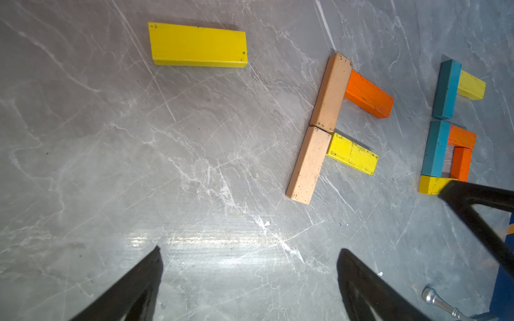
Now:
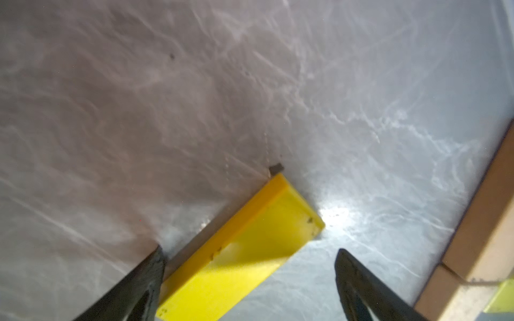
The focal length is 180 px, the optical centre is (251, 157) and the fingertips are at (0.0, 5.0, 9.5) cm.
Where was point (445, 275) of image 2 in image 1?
[310, 128]
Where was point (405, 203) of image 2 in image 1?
[291, 79]
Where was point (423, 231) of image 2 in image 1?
[300, 101]
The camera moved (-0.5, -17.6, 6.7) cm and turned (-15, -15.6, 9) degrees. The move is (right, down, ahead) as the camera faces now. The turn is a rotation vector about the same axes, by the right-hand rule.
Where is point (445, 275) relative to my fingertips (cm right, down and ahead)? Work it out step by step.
In image 1: (310, 128)
Lens distortion: small
Without the rotation = (310, 128) rotated by (15, 15.6, -9) degrees = (370, 52)
Shift in y = 52 - 275 = -223 px
Pixels from centre = 52 - 157 = -105 px
Depth = (focal length * move down - pixels from centre * move ahead) / shift = (180 * (-17.6) - (-105) * 6.7) / (-223) = (-3168 - (-703.5)) / (-223) = -2464.5 / (-223) = 11.1 cm
Right of the camera ~ 12.1 cm
Down from the camera ~ 6.9 cm
From the fingertips = (right, down, depth) - fingertips = (12.1, 6.9, 11.1) - (0.0, 5.0, 9.5) = (12.1, 1.9, 1.6) cm
Between the fingers? no
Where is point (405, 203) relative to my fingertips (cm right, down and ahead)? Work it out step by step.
In image 1: (291, 79)
Lens distortion: small
Without the rotation = (291, 79) rotated by (15, 15.6, -9) degrees = (339, -11)
Shift in y = -11 - 203 = -214 px
Pixels from centre = -11 - 157 = -168 px
Depth = (focal length * move down - pixels from centre * move ahead) / shift = (180 * (-17.6) - (-168) * 6.7) / (-214) = (-3168 - (-1125.6)) / (-214) = -2042.4 / (-214) = 9.5 cm
Right of the camera = (x - centre x) * depth / focal length = (405 - 251) * 9.5 / 180 = 8.1 cm
Down from the camera = (y - centre y) * depth / focal length = (203 - 157) * 9.5 / 180 = 2.4 cm
From the fingertips = (right, down, depth) - fingertips = (8.1, 2.4, 9.5) - (0.0, 5.0, 9.5) = (8.1, -2.6, 0.0) cm
Between the fingers? no
